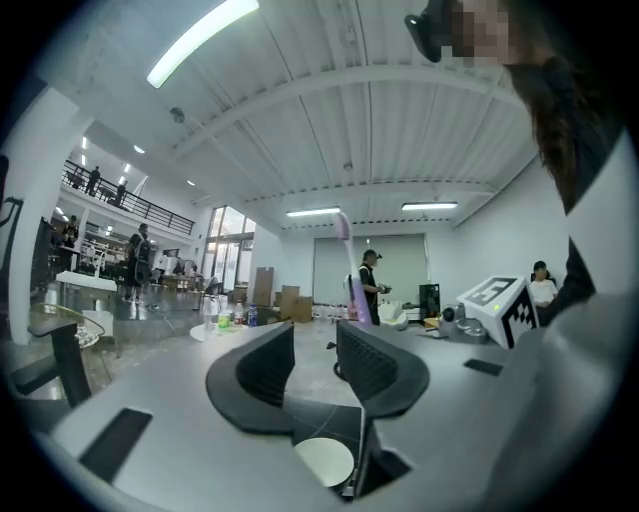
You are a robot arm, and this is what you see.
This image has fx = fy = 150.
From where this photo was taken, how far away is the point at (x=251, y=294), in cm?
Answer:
around 479.1 cm
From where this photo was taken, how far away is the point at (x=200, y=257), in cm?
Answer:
around 496.1 cm
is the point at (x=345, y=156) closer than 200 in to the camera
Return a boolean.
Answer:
true
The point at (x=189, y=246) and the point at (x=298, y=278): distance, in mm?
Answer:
around 4903 mm
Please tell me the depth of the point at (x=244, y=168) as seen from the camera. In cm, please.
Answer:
around 210.6 cm
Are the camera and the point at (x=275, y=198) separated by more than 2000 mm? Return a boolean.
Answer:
true
